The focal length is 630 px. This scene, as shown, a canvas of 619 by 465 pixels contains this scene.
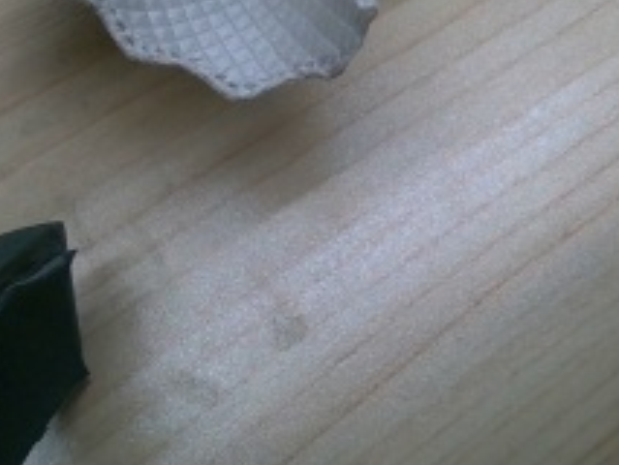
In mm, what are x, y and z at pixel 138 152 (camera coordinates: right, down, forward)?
(-29, -14, 108)

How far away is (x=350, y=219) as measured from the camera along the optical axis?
4.08 inches

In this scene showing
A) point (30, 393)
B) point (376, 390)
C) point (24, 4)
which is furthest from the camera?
point (24, 4)

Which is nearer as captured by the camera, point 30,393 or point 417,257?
point 30,393

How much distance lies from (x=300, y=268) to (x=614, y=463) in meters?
0.054

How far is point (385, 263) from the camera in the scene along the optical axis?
102 mm

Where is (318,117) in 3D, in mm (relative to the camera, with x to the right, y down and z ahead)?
(2, -20, 109)

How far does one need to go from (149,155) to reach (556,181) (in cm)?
6.9

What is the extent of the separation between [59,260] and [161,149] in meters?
0.034

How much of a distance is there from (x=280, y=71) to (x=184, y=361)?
0.151ft

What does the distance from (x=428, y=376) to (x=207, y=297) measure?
3.6cm

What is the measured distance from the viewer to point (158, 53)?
0.081 meters

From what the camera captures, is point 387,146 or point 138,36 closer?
point 138,36

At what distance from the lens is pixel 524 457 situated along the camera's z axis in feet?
0.303

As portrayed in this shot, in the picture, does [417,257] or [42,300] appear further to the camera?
[417,257]

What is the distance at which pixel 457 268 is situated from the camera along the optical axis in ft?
0.331

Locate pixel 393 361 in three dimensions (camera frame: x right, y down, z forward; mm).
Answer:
(13, 20, 97)

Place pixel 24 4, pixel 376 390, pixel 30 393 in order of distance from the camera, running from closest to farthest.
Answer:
pixel 30 393 → pixel 376 390 → pixel 24 4

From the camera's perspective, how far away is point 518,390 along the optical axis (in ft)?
0.312

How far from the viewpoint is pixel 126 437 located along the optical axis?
9.4 cm

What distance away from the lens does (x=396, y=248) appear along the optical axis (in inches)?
4.02

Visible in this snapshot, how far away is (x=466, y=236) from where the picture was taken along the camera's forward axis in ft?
0.337

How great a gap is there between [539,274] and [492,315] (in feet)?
0.034
